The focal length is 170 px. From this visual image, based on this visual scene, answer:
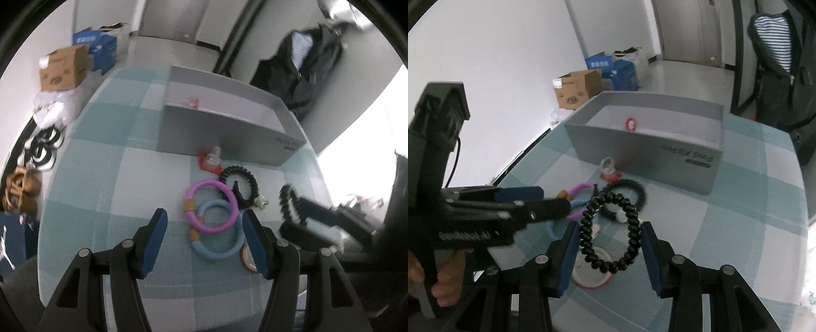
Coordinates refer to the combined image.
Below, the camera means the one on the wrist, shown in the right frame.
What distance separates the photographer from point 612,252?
14.5 centimetres

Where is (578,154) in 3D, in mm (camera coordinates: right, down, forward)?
(-46, -16, 240)

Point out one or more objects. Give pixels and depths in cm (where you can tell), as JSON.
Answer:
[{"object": "black coil bracelet", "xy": [610, 230]}, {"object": "checked worktop", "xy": [733, 224], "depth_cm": 13.2}]

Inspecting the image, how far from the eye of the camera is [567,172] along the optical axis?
23.5 centimetres

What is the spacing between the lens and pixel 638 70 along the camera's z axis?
128.0cm

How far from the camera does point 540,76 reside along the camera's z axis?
930mm

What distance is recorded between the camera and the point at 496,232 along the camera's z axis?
0.077m

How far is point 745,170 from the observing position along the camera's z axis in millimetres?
170

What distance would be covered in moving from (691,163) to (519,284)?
0.513ft

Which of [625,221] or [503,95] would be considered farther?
[503,95]

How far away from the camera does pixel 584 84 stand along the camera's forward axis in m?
0.876

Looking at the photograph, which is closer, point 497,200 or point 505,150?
point 497,200

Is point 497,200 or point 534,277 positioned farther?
point 497,200

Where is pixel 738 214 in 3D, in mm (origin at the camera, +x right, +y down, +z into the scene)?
(129, 46, 137)

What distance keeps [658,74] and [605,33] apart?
0.696 m

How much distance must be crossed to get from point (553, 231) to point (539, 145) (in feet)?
0.609

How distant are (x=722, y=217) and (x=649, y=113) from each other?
0.171 metres

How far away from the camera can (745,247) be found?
11.1 centimetres
